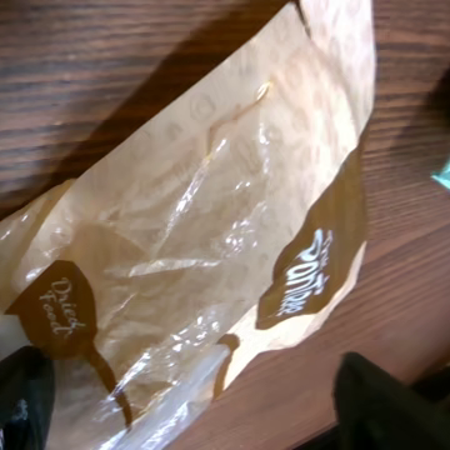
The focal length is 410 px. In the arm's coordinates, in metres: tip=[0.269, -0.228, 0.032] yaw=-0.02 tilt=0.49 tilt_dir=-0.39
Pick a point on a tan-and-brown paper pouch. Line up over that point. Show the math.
Tan-and-brown paper pouch: at (171, 268)
Going straight down, the gripper lands at: (164, 329)
Gap right in the picture ≈ 0.005 m
Gap up in the picture ≈ 0.015 m
Picture right, in the arm's axes = (cos(yaw), sin(yaw)) = (cos(-0.02), sin(-0.02)) = (1.000, -0.020)
Picture up, in the arm's axes = (-sin(yaw), cos(yaw)) = (0.020, 1.000)
Move = gap right * picture right + gap up * picture up = 0.005 * (1.000, -0.020) + 0.015 * (0.020, 1.000) = (0.005, 0.015) m
Goal = tip + move = (0.269, -0.228) + (0.005, 0.015) = (0.274, -0.213) m
Distance to move = sqrt(0.005^2 + 0.015^2) = 0.016 m
Lined up before the move (within 0.02 m)? 0.016 < 0.02, so yes
